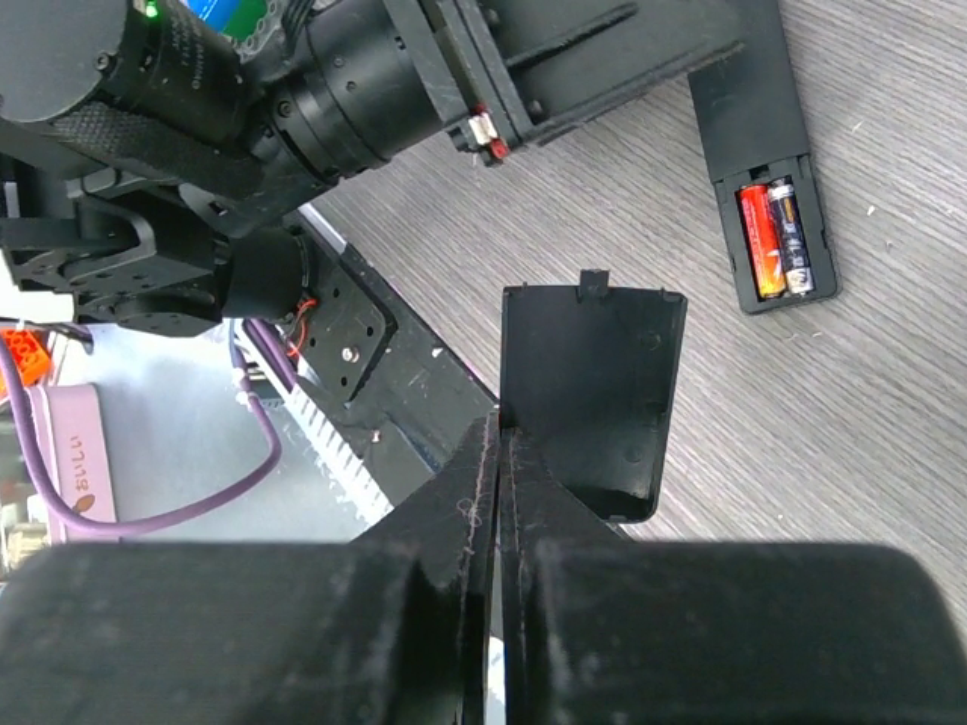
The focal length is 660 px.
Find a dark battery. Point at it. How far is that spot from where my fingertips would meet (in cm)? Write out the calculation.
Where the fingertips would meet: at (497, 438), depth ≈ 14.9 cm
Dark battery: at (781, 195), depth ≈ 25.2 cm
Forward = object depth − fingertip depth = 25.2 − 14.9 = 10.3 cm
Right of the fingertips ≈ 10.8 cm
Down from the fingertips ≈ -8.2 cm
Distance = √(forward² + right² + down²) = √(10.3² + 10.8² + (-8.2)²) = 17.0 cm
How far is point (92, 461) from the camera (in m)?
0.629
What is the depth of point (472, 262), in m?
0.359
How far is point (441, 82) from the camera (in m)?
0.215
